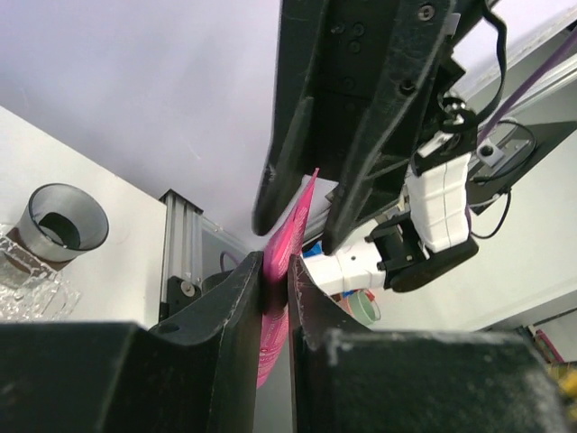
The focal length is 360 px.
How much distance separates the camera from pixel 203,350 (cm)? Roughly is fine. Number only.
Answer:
5
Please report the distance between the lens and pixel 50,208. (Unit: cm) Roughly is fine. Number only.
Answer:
39
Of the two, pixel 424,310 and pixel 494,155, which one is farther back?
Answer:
pixel 424,310
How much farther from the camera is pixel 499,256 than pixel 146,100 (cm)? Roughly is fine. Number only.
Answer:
156
